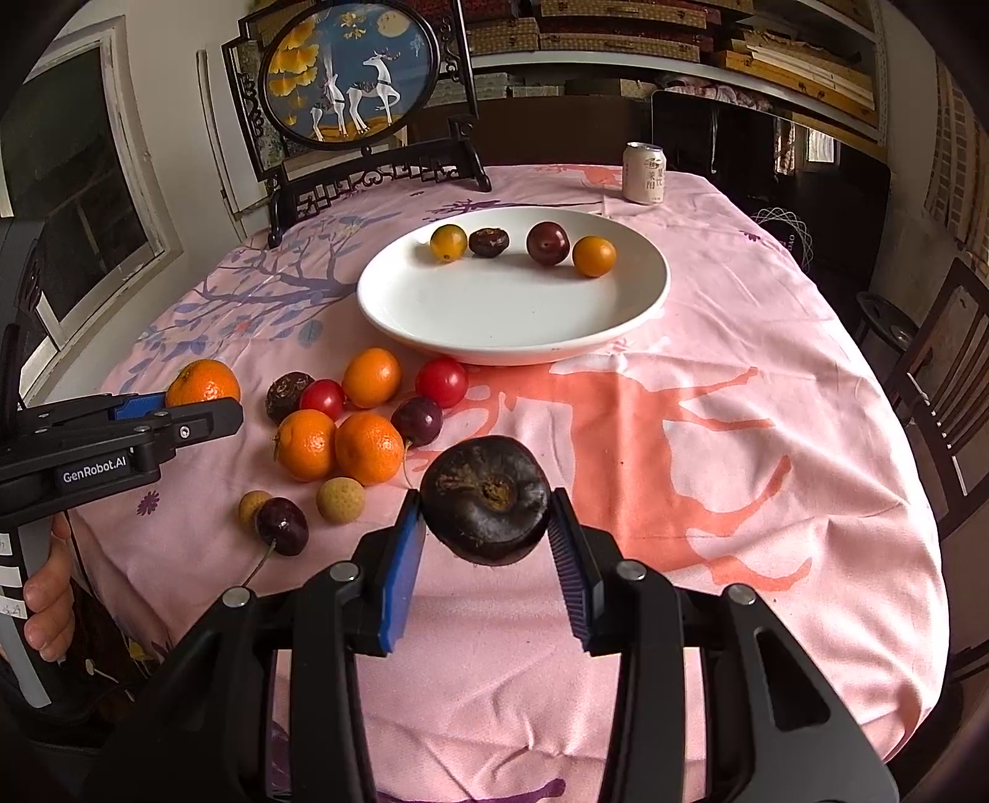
(1) So how far away from us is the white plate in this picture? (Unit: cm)
Solution: 28.7
(2) Width across the dark brown fruit at 486,491, please. (Unit: cm)
Solution: 3.9
(3) Which is further into the scene, the dark plum at 417,419 or the can?
Solution: can
